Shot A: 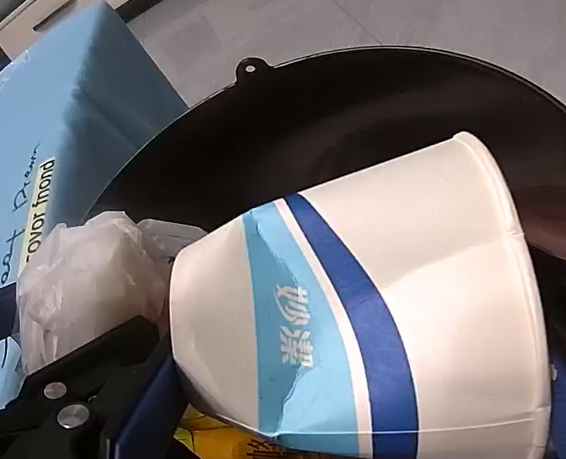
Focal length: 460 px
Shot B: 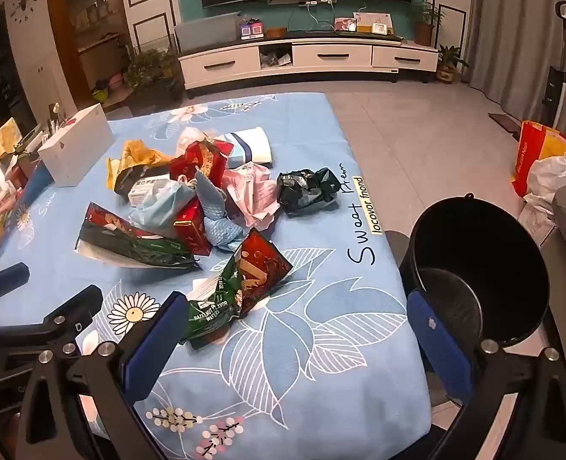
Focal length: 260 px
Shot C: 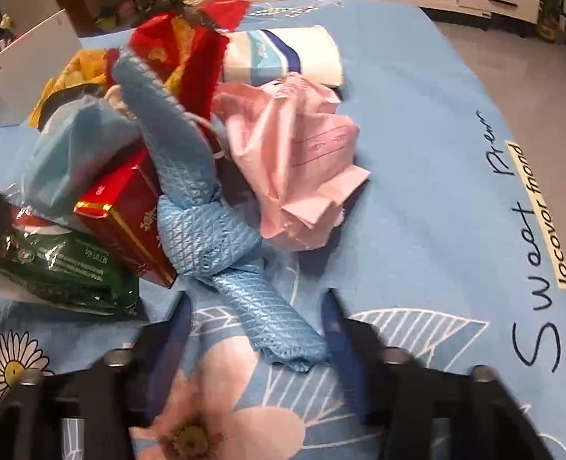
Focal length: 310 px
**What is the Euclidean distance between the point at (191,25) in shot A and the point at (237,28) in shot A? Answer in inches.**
distance from the point at (191,25) in shot A to the point at (237,28) in shot A is roughly 10.4 inches

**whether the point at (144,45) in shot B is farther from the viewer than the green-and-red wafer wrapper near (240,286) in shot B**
Yes

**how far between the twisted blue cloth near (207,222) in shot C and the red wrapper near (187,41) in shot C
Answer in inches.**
The direct distance between the twisted blue cloth near (207,222) in shot C and the red wrapper near (187,41) in shot C works out to 3.2 inches.

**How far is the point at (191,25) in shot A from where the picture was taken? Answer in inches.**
The depth of the point at (191,25) in shot A is 56.3 inches.

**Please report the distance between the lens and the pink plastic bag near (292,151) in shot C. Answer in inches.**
The camera sees the pink plastic bag near (292,151) in shot C at a depth of 4.2 inches.

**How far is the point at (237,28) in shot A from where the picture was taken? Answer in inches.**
From the lens, the point at (237,28) in shot A is about 49.6 inches away.

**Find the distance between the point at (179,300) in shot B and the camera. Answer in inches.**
The point at (179,300) in shot B appears at a camera distance of 3.9 inches.

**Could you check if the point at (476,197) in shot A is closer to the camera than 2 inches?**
No

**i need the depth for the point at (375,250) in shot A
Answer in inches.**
The range from the camera to the point at (375,250) in shot A is 4.2 inches.

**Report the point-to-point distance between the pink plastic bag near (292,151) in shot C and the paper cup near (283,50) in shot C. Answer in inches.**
A string stretched from the pink plastic bag near (292,151) in shot C to the paper cup near (283,50) in shot C would measure 5.7 inches.

